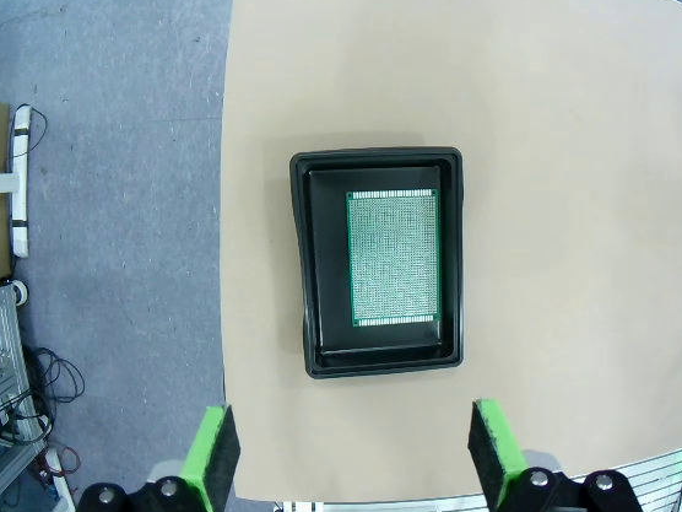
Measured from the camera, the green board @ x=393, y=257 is 0.4 m away.
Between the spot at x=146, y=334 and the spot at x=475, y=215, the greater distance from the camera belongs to the spot at x=146, y=334.
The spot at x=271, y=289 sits 0.4 m from the camera.
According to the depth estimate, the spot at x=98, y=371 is 1.3 m from the camera.
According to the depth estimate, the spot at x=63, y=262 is 1.2 m from the camera.
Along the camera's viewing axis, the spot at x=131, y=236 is 1.2 m out.
